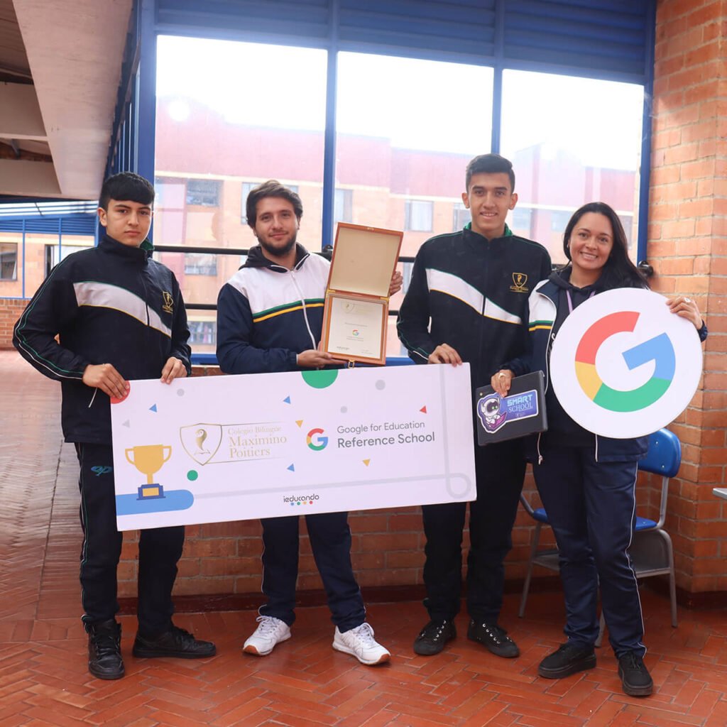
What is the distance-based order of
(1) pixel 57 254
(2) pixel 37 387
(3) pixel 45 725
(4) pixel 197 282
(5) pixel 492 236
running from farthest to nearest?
(1) pixel 57 254 → (2) pixel 37 387 → (4) pixel 197 282 → (5) pixel 492 236 → (3) pixel 45 725

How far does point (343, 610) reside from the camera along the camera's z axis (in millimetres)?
3490

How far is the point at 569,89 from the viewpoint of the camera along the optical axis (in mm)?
4512

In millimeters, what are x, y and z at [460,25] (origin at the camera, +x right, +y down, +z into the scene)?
(507, -1766, 4266)

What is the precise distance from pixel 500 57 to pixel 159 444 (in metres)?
2.71

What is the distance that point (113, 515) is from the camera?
322cm

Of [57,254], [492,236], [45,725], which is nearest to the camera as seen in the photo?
[45,725]

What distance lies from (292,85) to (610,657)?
310cm

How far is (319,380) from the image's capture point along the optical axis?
129 inches

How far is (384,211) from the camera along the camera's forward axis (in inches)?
170

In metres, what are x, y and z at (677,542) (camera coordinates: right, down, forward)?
(1.65, 0.94, 4.28)

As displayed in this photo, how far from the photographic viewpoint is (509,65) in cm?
436

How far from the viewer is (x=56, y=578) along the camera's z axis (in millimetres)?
4555

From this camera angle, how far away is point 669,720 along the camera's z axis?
296cm

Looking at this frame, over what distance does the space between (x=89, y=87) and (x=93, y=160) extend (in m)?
5.74

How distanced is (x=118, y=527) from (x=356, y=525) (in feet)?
4.57

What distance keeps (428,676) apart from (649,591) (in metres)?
1.74

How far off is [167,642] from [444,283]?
6.27 feet

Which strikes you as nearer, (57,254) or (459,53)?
(459,53)

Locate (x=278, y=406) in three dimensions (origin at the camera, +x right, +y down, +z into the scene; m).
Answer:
(-0.34, 0.17, 3.27)

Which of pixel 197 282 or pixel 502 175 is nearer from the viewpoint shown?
pixel 502 175

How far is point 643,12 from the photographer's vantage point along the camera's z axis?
4.47m

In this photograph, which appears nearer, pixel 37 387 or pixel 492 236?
pixel 492 236
